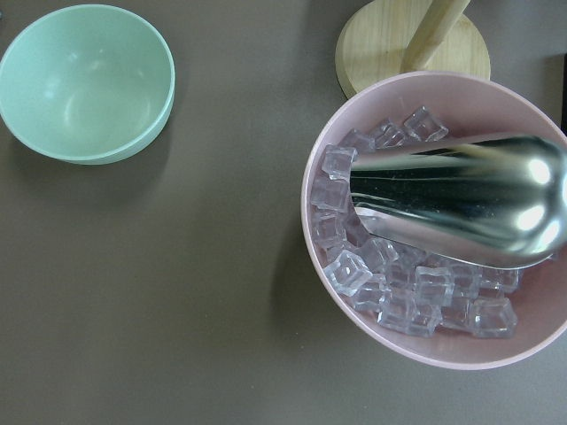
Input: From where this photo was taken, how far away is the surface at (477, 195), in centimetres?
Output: 25.6 centimetres
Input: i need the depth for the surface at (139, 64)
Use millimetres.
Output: 357 millimetres
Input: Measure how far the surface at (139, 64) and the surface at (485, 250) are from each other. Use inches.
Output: 12.3 inches
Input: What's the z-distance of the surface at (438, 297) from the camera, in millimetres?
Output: 292 millimetres
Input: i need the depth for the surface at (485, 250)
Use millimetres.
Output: 262 millimetres
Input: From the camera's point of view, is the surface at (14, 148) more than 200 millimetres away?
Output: yes
